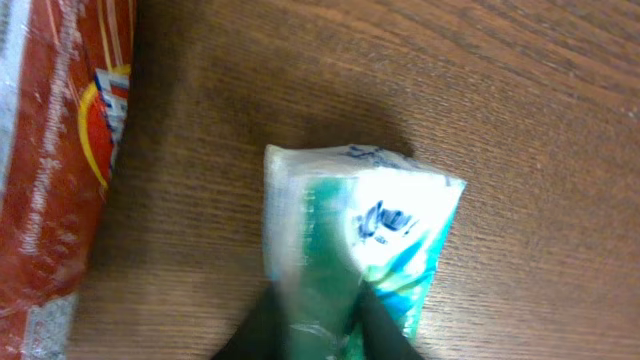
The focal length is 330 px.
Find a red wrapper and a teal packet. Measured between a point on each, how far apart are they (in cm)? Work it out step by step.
Red wrapper: pixel (65, 36), depth ≈ 6.1 cm
Teal packet: pixel (361, 204), depth ≈ 7.9 cm
Offset in the image plane ≈ 6.8 cm
Depth offset = 7.9 - 6.1 = 1.8 cm
Distance = √(offset in the image plane² + depth offset²) = √(6.8² + 1.8²) = 7.0 cm
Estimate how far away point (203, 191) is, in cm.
9.6
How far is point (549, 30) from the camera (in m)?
0.112
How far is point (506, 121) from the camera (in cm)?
11.6
